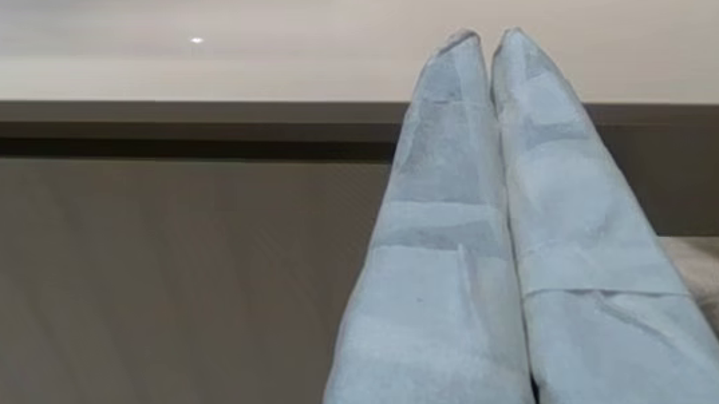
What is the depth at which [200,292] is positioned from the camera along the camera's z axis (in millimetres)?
528

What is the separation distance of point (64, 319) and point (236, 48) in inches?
8.61

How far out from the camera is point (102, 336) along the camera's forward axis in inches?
22.43

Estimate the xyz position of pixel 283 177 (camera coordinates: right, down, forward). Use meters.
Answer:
(-0.038, -0.013, 0.450)

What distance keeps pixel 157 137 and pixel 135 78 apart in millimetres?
31

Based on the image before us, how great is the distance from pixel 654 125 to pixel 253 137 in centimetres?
19.8

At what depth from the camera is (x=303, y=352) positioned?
0.567 metres

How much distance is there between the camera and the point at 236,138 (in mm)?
446

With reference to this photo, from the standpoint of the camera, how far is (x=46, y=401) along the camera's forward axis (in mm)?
638

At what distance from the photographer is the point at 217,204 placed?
470mm

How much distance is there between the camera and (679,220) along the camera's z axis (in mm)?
468

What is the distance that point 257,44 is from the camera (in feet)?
1.498

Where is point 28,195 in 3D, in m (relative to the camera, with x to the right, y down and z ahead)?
(-0.175, -0.004, 0.479)

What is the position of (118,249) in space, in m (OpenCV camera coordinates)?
(-0.134, 0.026, 0.504)

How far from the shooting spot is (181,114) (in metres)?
0.431

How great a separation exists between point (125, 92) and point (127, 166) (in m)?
0.043
